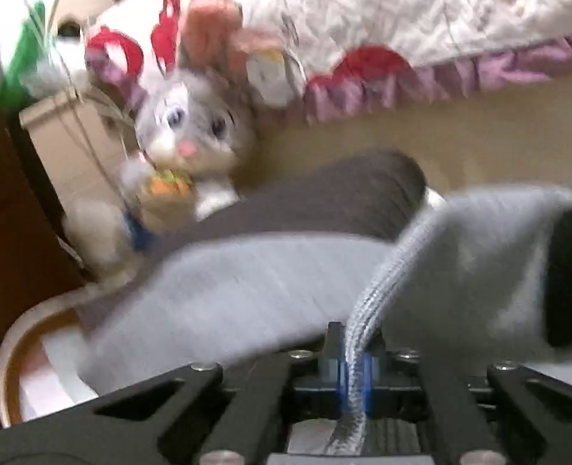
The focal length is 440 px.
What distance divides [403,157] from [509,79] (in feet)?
0.491

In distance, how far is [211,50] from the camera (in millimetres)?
648

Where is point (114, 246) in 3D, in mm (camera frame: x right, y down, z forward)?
(-266, 21, 649)

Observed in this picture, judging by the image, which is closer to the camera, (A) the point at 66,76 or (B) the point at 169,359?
(B) the point at 169,359

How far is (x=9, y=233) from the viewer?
52.1cm

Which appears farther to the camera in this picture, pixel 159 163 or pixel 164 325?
pixel 159 163

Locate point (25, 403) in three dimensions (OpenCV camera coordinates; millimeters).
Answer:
(-338, 211, 462)

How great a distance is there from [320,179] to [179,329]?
25.0cm

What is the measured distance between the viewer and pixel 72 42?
80.4cm

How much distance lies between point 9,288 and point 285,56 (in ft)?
1.700

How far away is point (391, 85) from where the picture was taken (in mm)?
555

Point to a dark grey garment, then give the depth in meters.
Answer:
(332,195), 0.461 meters

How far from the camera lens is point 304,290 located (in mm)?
341

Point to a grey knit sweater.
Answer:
[487, 255]

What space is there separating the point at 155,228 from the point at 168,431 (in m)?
0.634

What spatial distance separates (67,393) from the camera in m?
0.493

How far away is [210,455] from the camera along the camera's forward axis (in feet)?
0.211

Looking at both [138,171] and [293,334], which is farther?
[138,171]

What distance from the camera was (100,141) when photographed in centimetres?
82.1

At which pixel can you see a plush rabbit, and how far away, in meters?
(189, 142), 0.673 meters
